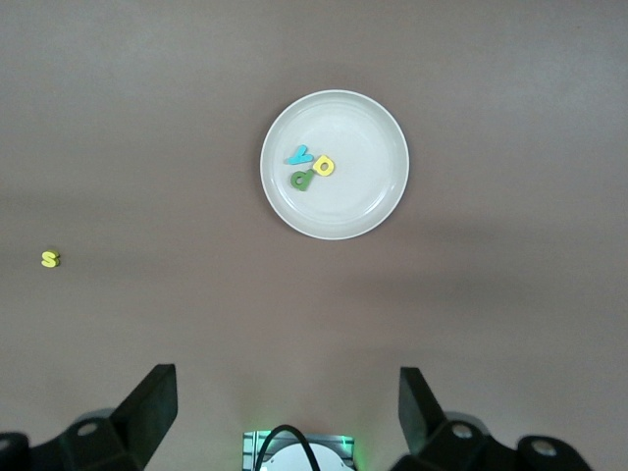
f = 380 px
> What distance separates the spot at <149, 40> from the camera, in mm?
Approximately 477 mm
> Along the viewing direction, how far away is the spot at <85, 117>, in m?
Approximately 0.503 m
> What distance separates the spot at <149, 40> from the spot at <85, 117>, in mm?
Approximately 134 mm
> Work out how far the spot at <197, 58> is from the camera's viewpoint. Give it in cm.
Approximately 48.4 cm
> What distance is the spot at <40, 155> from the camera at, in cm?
Approximately 51.7 cm
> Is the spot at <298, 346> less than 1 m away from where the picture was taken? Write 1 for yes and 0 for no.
1
